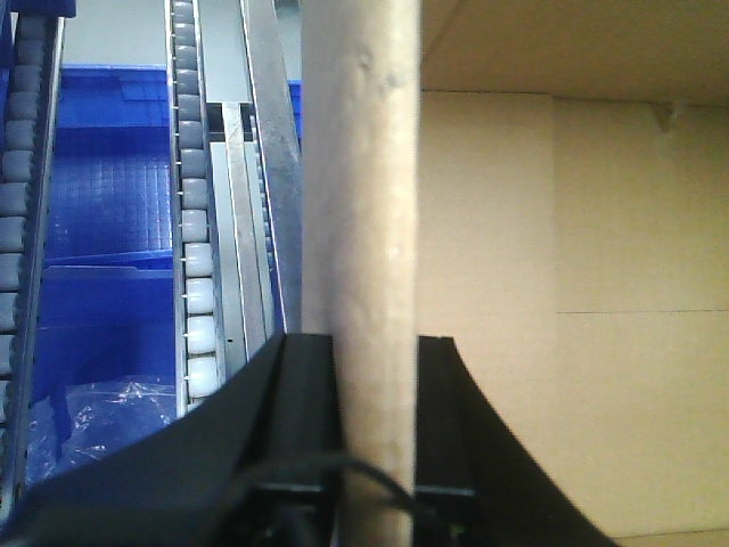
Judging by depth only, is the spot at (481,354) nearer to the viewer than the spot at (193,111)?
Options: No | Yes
Yes
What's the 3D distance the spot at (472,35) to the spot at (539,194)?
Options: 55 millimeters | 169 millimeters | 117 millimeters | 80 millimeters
117 millimeters
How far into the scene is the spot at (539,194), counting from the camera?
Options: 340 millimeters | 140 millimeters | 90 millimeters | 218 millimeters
340 millimeters
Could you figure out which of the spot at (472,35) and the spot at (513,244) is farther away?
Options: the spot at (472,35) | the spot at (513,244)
the spot at (513,244)
